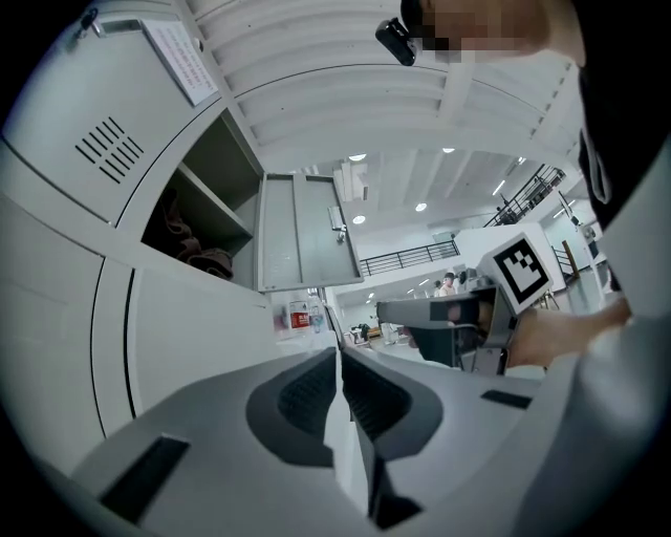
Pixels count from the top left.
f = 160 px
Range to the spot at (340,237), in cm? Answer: Roughly 44.6 cm
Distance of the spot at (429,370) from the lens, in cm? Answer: Roughly 6.4 cm
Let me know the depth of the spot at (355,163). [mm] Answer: Roughly 3892 mm
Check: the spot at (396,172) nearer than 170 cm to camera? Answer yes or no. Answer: No
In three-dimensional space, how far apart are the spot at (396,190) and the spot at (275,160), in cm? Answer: Roughly 485.4 cm
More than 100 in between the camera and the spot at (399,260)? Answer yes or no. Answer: Yes
